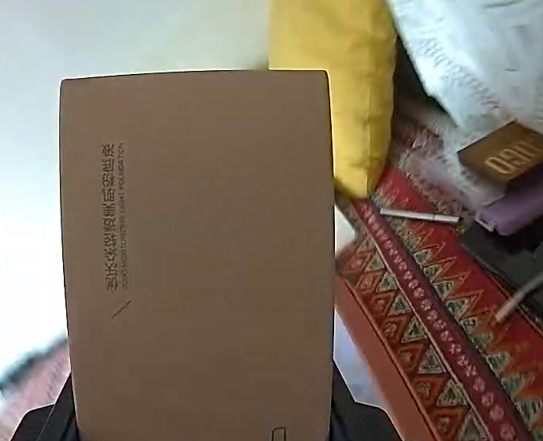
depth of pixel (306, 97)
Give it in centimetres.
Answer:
8.8 centimetres
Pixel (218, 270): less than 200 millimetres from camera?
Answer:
yep
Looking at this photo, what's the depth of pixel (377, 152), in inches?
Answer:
23.9 inches
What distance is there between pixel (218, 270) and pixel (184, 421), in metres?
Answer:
0.030 metres
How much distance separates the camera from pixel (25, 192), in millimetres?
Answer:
968 millimetres
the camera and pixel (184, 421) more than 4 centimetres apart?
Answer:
yep
